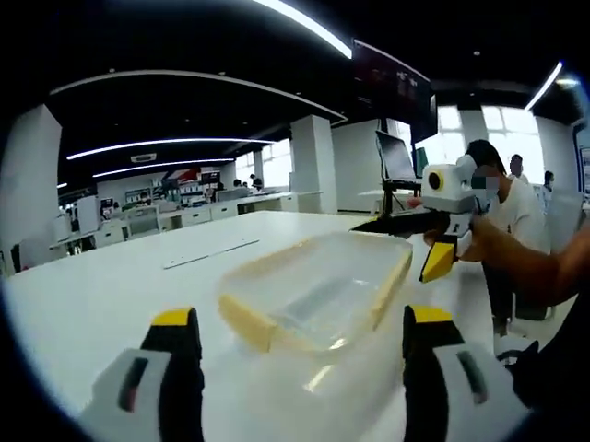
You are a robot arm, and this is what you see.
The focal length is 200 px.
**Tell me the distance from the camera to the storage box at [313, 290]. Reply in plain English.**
Roughly 0.28 m from the viewpoint.

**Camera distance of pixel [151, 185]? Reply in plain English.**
Pixel [151, 185] sits about 4.90 m away.

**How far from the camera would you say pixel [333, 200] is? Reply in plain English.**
Close to 4.70 m.

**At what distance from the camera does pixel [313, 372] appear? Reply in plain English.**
I'd say 0.13 m.

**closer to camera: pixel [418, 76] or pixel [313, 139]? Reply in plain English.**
Pixel [418, 76] is nearer.

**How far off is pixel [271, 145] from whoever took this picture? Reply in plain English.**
About 5.73 m.

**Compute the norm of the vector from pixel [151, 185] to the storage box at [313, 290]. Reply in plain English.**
Approximately 6.81 m.

